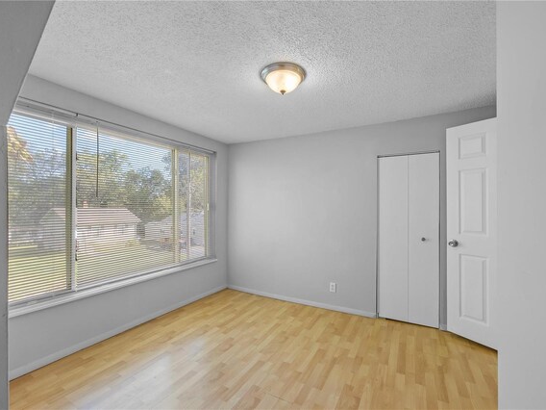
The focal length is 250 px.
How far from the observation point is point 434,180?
2954 mm

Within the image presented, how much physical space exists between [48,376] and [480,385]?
11.3 ft

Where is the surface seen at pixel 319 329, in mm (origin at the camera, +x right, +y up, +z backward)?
(548, -1455, -2916)

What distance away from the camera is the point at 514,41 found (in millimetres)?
588

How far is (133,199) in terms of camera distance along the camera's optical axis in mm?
3026

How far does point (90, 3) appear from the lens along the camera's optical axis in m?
1.40

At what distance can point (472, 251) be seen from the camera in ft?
8.52

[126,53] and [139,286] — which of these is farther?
[139,286]

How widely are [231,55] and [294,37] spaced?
0.49 m

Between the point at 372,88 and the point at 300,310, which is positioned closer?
the point at 372,88

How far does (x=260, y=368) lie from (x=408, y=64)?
9.08ft

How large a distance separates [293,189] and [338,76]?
1997 millimetres

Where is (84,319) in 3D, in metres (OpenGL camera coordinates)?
(-1.85, -1.12, -2.51)

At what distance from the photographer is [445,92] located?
2.39 m

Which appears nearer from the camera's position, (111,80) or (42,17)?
(42,17)

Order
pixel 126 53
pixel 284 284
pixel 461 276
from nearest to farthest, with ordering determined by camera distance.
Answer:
pixel 126 53 < pixel 461 276 < pixel 284 284

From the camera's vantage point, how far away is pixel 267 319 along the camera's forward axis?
3191 mm

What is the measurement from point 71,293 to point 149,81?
7.03 feet

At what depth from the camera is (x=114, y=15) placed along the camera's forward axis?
1.49 meters

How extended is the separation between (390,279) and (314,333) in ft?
3.97

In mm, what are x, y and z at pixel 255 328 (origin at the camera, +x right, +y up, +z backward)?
(-203, -1439, -2925)

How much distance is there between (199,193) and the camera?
401cm

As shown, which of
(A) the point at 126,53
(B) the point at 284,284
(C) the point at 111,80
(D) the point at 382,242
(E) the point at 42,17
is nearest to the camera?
(E) the point at 42,17
